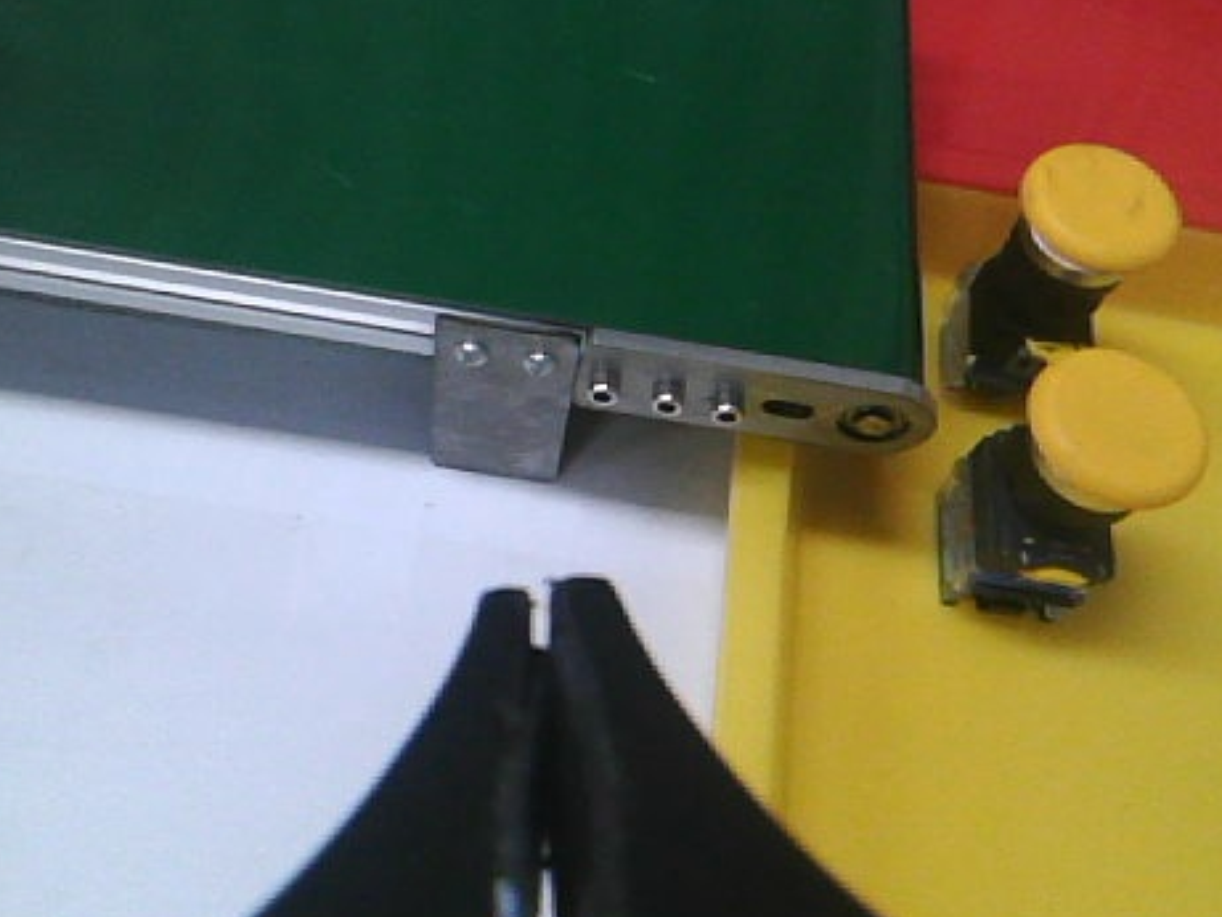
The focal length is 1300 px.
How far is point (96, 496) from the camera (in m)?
0.330
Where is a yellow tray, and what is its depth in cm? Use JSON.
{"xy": [1130, 796], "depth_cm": 31.1}
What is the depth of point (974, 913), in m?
0.294
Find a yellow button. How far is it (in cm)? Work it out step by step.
Position in the image: (1096, 202)
Opposite edges: (1032, 167), (1168, 249)
Size in the image = √((1168 − 1032)² + (249 − 167)²) = 159 px
True size ≈ 3.6 cm
Distance from the camera = focal length × true size / size in the image = 1300 × 3.6 / 159 = 29.4 cm
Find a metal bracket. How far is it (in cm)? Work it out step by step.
Position in the image: (502, 375)
Opposite edges: (434, 390), (568, 408)
Size in the image = √((568 − 434)² + (408 − 390)²) = 135 px
True size ≈ 3.2 cm
Distance from the camera = focal length × true size / size in the image = 1300 × 3.2 / 135 = 30.8 cm
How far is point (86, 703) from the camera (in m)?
0.304
